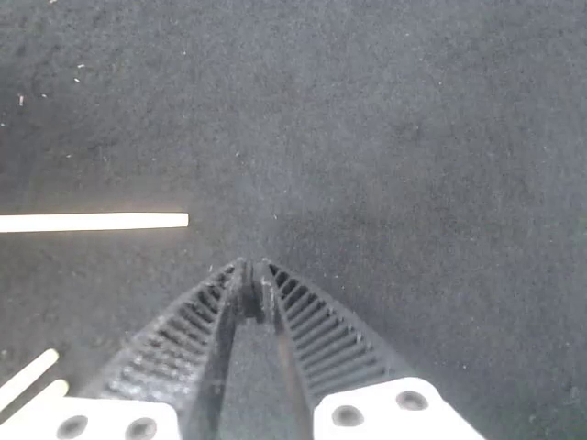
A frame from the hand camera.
Is the separation between the surface at (368, 155) and the camera under 30 centimeters? Answer in JSON.
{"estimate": true}
How far is the surface at (280, 176) from where the picture was taken, in centimeters? A rough figure will do. Answer in JSON.
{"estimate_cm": 15}
camera to the surface at (239, 49) distance pls
[centimeters] A rough figure will do. Answer in JSON.
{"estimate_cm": 16}
What's the depth of the surface at (477, 87) in this frame, in centimeters? A rough figure will do. Answer in JSON.
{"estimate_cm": 16}
Say the depth of the surface at (282, 240). [centimeters] A rough figure will do. Answer in JSON.
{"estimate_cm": 15}
Can you tell how far the surface at (71, 103) is from the camera, in centimeters? A rough figure will do. Answer in JSON.
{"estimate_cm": 16}
Find the distance between the surface at (113, 262) and the camera. [centimeters] A rough figure will do. Answer in JSON.
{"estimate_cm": 15}
